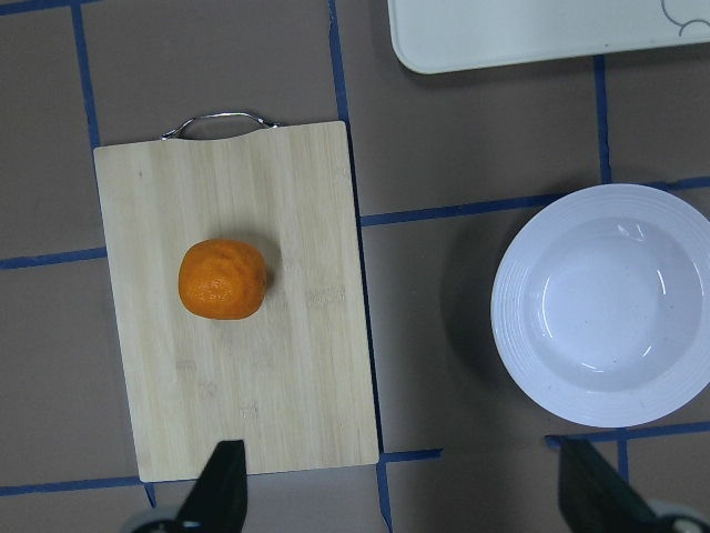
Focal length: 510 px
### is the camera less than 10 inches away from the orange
no

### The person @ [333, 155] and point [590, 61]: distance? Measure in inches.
I can't tell, because I don't see any person.

